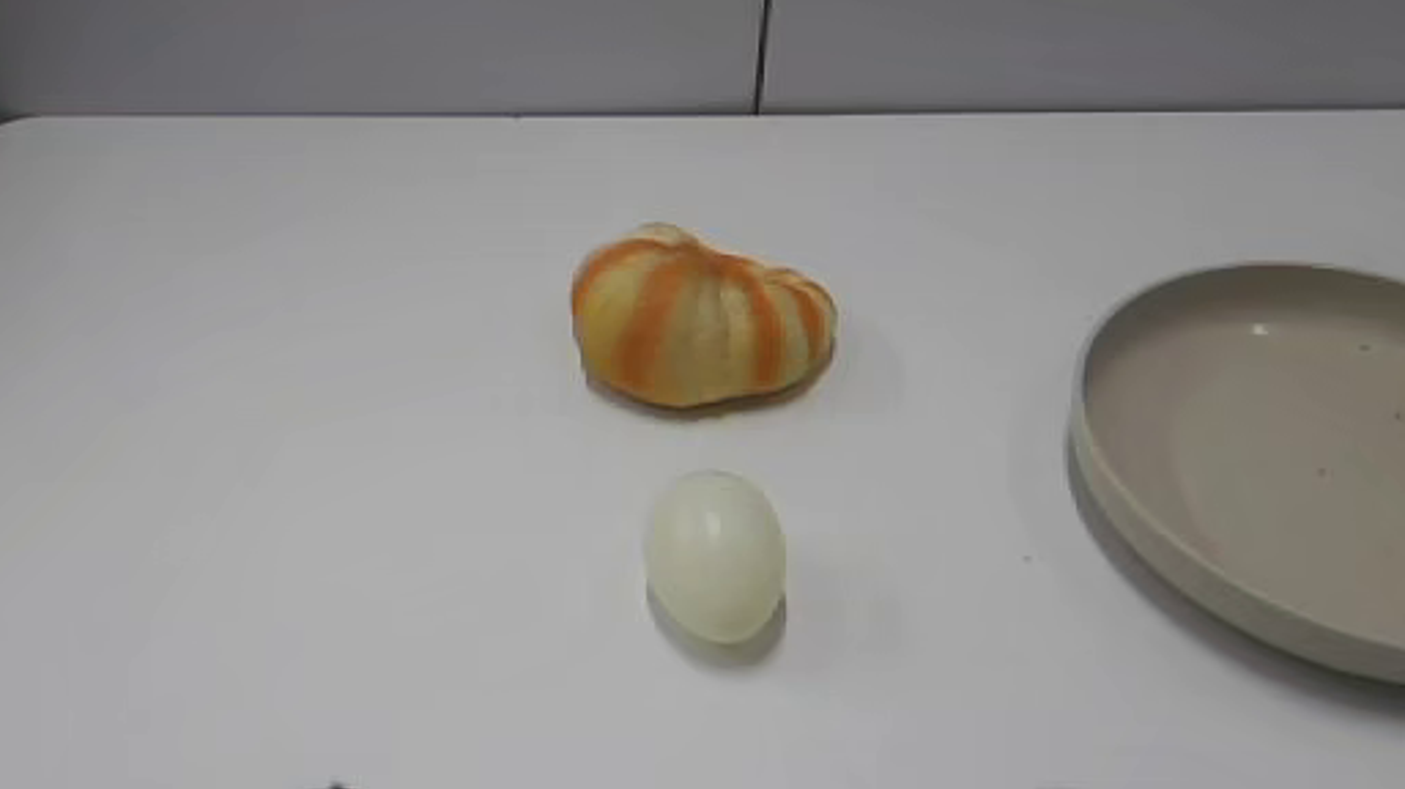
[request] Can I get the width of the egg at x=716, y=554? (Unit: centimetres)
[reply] 4.6 centimetres
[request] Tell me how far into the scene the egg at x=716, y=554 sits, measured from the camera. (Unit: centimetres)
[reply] 43.0 centimetres
